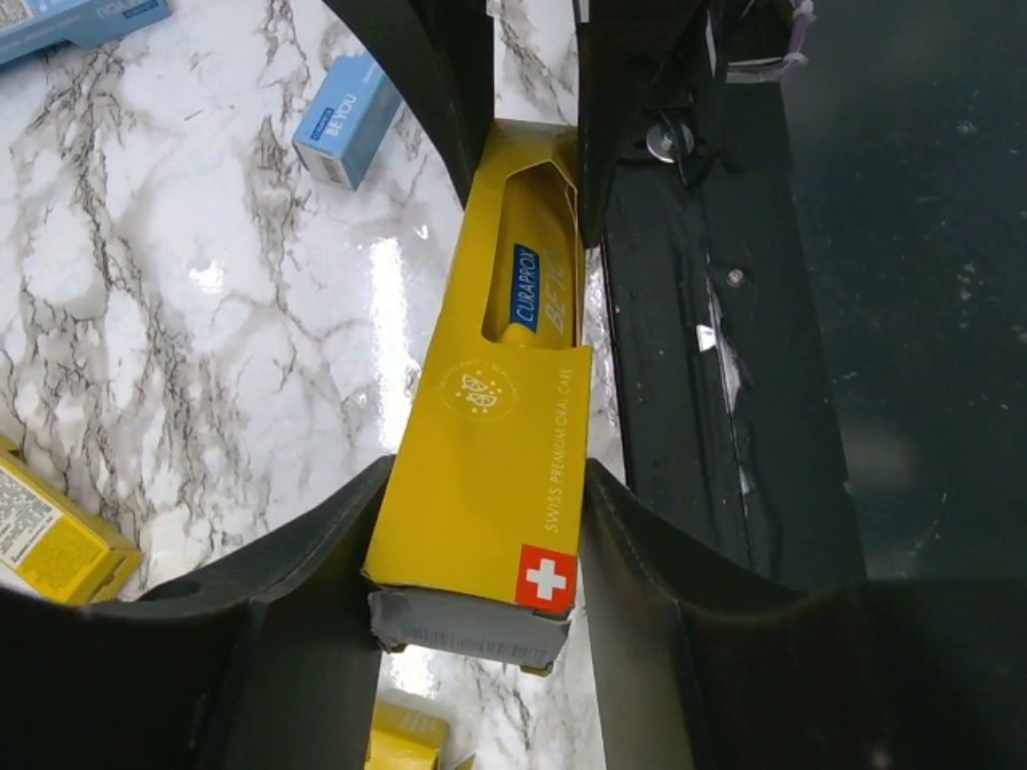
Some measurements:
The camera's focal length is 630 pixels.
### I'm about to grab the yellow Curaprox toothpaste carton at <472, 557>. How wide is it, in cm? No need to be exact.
3cm

